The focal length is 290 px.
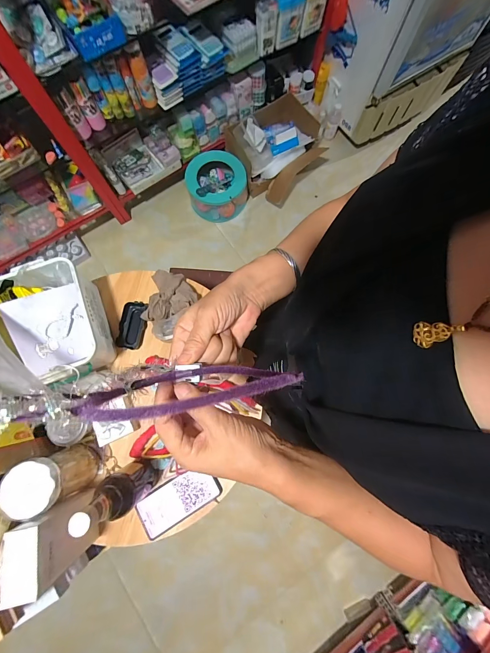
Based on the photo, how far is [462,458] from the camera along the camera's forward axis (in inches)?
6.84

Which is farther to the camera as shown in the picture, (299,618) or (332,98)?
(332,98)

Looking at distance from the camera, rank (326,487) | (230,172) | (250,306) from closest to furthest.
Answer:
(326,487) < (250,306) < (230,172)

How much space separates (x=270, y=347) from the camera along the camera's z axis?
1.465ft

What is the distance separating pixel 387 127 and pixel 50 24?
1498 mm

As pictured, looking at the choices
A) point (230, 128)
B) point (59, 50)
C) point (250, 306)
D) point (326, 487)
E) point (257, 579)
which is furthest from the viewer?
point (230, 128)

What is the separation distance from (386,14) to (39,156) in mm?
1436

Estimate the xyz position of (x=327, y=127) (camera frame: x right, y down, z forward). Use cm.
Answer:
(44.0, -107.6, 151.7)

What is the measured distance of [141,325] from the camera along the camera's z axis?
2.191 ft

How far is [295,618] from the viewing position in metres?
1.13

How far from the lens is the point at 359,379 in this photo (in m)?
0.24

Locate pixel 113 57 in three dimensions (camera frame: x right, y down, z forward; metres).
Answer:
(-0.409, -0.835, 0.863)

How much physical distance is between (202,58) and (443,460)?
4.512 ft

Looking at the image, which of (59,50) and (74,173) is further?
(74,173)

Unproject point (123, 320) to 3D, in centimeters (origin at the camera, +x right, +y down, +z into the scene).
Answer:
(-28.0, -1.7, 66.8)

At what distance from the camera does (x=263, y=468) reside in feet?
0.84

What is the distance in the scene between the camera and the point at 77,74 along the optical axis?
856 mm

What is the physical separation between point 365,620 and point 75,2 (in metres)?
2.17

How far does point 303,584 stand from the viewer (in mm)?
1170

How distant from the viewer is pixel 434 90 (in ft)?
5.00

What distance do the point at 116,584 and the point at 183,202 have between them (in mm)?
1760

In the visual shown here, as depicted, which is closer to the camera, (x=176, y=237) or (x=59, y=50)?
(x=59, y=50)

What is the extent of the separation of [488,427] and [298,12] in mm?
1584
